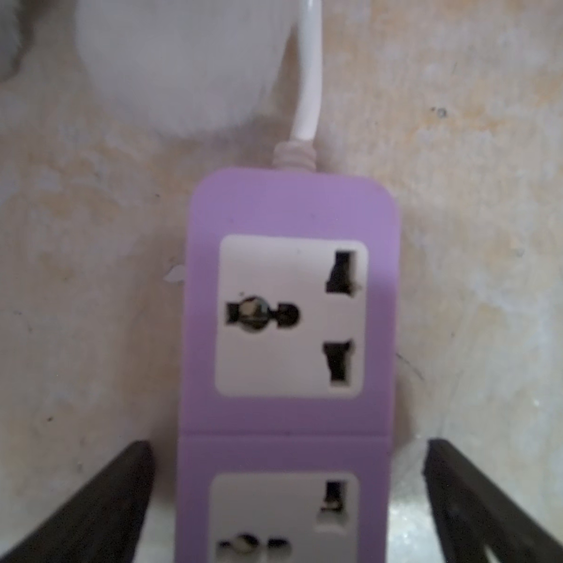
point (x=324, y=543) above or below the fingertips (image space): Below.
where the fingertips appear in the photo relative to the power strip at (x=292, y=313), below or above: Below.
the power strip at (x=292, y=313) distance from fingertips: 49 millimetres.
